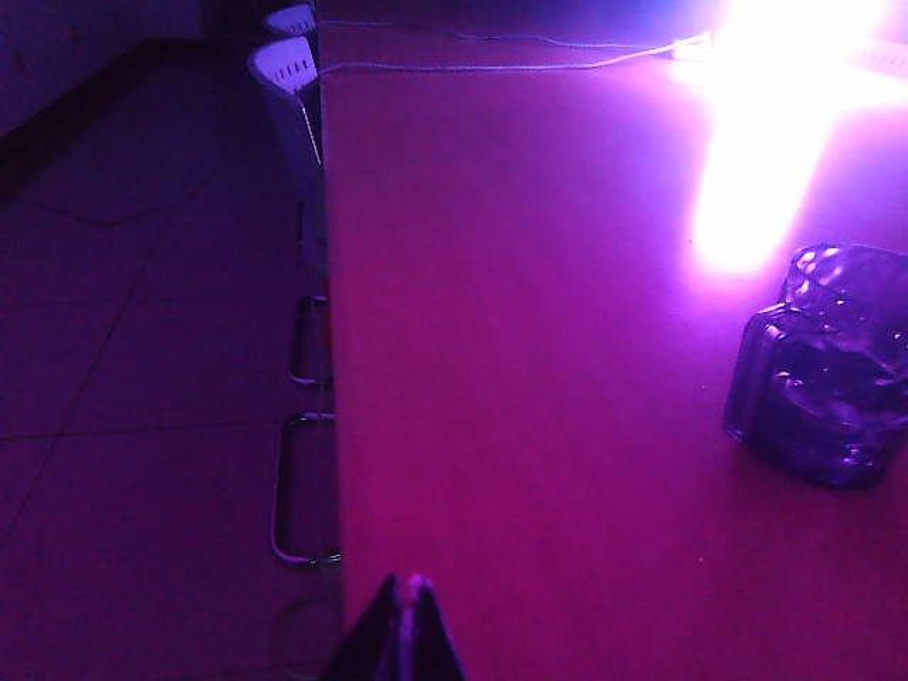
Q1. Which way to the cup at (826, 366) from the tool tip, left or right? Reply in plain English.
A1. Hmm, right.

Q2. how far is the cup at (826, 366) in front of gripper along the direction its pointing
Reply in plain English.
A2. Roughly 0.181 m.

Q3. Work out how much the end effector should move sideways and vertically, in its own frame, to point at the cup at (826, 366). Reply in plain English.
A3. It's 0.166 m right and 0.068 m down.

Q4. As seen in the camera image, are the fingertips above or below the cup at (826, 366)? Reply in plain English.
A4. In the camera image, the fingertips are below the cup at (826, 366).

